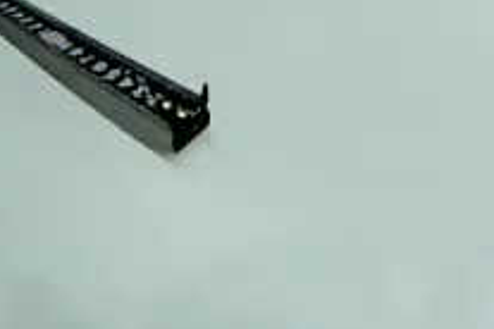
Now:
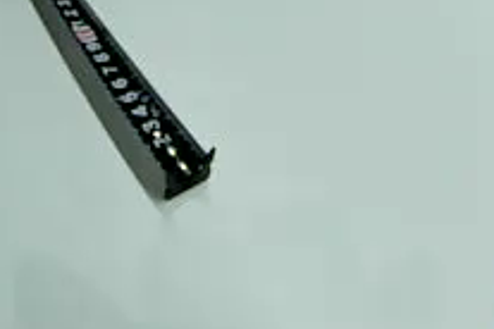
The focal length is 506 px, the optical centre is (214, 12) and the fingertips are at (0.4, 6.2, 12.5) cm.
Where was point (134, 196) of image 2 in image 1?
[138, 156]
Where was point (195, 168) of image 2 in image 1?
[194, 112]
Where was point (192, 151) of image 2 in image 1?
[186, 98]
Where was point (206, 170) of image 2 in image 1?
[205, 112]
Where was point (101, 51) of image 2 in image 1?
[74, 47]
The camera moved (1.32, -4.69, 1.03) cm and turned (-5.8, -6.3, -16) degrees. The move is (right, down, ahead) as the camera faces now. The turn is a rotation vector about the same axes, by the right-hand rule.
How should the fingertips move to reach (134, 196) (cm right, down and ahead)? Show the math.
In image 1: (138, 156)
Lens distortion: large, but it has little effect on this depth
Without the rotation = (138, 156) rotated by (5.8, 6.3, 16) degrees = (166, 83)
Disparity in y = 83 − 196 = -113 px
Pixels from centre = 83 − 12 = 71 px
Depth = (focal length × move down − pixels from centre × move ahead) / disparity = (506 × (-4.69) − 71 × 1.03) / (-113) = (-2373.14 − 73.13) / (-113) = -2446.27 / (-113) = 21.6 cm
Right of the camera ≈ -3.6 cm
Down from the camera ≈ 8.3 cm
Offset = (right, down, depth) − fingertips = (-3.6, 8.3, 21.6) − (0.4, 6.2, 12.5) = (-4.0, 2.1, 9.1) cm
Would the fingertips close on that exact spot? no
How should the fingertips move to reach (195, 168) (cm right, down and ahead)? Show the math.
In image 1: (194, 112)
Lens distortion: small
Without the rotation = (194, 112) rotated by (5.8, 6.3, 16) degrees = (230, 59)
Disparity in y = 59 − 168 = -109 px
Pixels from centre = 59 − 12 = 47 px
Depth = (focal length × move down − pixels from centre × move ahead) / disparity = (506 × (-4.69) − 47 × 1.03) / (-109) = (-2373.14 − 48.41) / (-109) = -2421.55 / (-109) = 22.2 cm
Right of the camera ≈ -0.8 cm
Down from the camera ≈ 7.1 cm
Offset = (right, down, depth) − fingertips = (-0.8, 7.1, 22.2) − (0.4, 6.2, 12.5) = (-1.2, 0.9, 9.7) cm
Would the fingertips close on that exact spot? no
